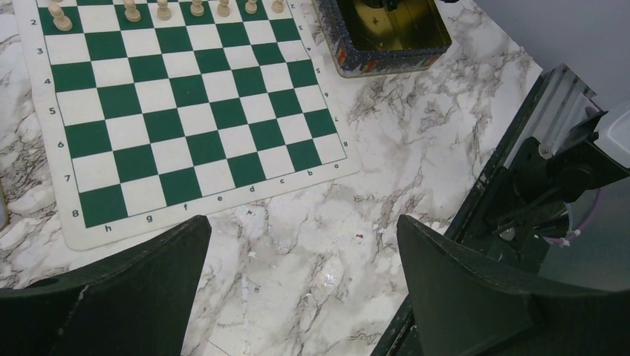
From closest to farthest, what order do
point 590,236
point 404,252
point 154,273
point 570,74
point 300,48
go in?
point 154,273
point 404,252
point 300,48
point 590,236
point 570,74

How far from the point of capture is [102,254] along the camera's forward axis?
30.8cm

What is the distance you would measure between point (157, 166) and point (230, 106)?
11.1cm

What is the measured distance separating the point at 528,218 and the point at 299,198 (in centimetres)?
35.3

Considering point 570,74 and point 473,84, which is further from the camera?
point 570,74

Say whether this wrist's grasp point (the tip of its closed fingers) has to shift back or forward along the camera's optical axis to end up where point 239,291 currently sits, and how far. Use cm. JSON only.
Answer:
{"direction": "forward", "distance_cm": 18.9}

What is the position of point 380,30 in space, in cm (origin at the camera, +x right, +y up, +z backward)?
(9.8, 24.0, -50.6)

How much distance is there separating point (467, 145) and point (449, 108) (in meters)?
0.07

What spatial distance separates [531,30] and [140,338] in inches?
30.82

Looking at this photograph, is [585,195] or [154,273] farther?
[585,195]

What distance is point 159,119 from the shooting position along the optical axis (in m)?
0.36

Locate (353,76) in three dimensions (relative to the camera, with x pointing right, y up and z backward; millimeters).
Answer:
(50, 151, -461)

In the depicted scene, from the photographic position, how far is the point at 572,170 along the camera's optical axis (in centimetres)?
38.4

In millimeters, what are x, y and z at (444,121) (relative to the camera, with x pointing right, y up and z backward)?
(196, 94, -497)

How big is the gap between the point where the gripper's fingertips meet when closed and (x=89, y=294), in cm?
9.0

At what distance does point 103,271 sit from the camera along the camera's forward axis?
0.08 m

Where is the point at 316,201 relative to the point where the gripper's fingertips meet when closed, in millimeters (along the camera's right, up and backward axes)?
(6, -5, -245)

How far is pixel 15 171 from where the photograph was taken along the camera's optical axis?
0.31 metres

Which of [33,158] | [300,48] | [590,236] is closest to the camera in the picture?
[33,158]

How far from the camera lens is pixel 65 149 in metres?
0.32

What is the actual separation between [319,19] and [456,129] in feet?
0.88

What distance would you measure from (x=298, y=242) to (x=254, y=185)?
8.4cm

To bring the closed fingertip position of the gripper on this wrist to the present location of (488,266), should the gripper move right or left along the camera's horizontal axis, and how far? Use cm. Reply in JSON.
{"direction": "right", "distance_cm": 5.3}

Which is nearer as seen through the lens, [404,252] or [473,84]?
[404,252]

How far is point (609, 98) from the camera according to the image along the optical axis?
620 mm

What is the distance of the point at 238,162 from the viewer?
37.6 centimetres

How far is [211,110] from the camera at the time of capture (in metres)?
0.38
